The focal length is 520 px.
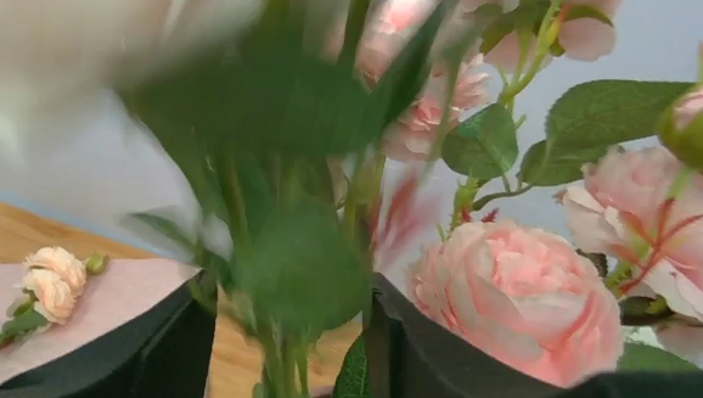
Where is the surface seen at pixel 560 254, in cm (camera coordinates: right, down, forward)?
(6.8, 1.9, 17.7)

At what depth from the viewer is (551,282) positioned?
166 mm

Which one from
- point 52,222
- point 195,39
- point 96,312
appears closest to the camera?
point 195,39

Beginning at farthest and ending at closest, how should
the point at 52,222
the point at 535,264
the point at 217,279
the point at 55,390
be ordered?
the point at 52,222, the point at 535,264, the point at 217,279, the point at 55,390

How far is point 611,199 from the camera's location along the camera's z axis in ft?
0.619

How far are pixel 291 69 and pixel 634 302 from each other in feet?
0.484

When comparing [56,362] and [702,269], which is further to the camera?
[702,269]

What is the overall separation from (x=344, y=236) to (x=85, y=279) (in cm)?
62.2

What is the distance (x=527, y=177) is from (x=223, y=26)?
0.491 feet

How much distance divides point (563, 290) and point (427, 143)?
0.240 ft

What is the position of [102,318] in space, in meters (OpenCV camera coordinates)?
(-0.307, 0.147, 0.617)

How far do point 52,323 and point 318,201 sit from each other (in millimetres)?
598

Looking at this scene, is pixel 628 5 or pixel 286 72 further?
pixel 628 5

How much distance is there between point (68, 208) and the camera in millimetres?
737

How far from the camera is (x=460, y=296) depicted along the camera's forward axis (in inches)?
6.55

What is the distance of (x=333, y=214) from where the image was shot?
0.120 m

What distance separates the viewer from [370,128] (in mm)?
120

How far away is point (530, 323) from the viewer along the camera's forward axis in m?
0.159

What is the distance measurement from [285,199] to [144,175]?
594mm

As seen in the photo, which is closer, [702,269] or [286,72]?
[286,72]

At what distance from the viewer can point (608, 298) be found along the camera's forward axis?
6.73 inches

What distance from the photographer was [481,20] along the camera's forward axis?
21.7 cm

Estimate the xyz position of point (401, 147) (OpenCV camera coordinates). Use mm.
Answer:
(19, -20, 206)
